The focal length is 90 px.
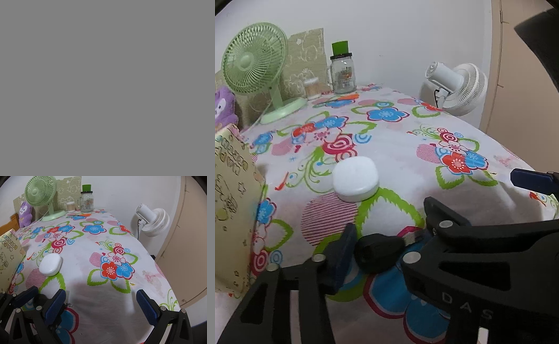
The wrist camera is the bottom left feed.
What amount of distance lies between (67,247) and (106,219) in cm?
25.1

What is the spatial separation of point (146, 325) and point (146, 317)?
44 millimetres

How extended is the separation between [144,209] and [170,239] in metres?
0.678

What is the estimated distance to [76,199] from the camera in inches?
18.96

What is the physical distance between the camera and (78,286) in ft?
0.433

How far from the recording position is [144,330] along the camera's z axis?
8.1 centimetres

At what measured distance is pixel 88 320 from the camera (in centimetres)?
9.4

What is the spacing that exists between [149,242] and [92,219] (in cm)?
88.7

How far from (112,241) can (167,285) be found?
6.97 inches

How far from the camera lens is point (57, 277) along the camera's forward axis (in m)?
0.139

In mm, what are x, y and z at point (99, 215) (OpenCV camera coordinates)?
(-21, -240, 410)

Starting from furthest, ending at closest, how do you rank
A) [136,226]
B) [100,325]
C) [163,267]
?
[163,267], [136,226], [100,325]

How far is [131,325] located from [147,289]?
7.1cm

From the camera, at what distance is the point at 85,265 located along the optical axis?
0.164 m

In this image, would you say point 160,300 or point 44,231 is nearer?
point 160,300

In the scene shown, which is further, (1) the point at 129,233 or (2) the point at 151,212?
(2) the point at 151,212

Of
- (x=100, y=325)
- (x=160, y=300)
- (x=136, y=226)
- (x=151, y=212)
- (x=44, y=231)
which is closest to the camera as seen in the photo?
(x=100, y=325)

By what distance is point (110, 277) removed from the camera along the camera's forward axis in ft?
0.485

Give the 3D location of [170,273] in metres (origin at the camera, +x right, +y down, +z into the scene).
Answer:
(0.933, 0.169, 0.895)

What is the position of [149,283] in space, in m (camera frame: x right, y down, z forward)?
(0.088, 0.044, 0.142)

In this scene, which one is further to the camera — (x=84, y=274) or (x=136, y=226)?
(x=136, y=226)

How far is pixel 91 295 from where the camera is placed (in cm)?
12.2

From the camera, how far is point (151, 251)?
1094 mm
